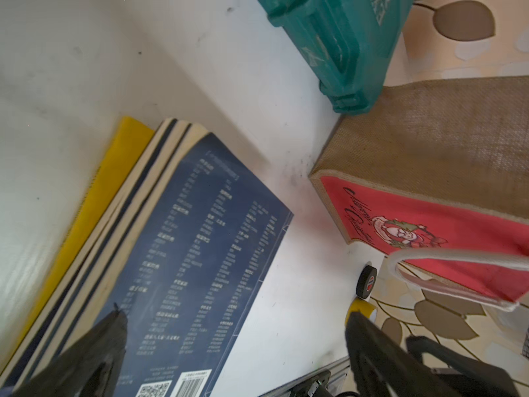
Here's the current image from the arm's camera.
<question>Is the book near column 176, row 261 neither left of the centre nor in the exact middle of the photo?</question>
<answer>No.</answer>
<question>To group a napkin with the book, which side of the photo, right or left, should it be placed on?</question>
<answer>Left.</answer>
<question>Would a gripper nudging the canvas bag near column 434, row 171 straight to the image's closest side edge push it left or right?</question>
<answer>Right.</answer>
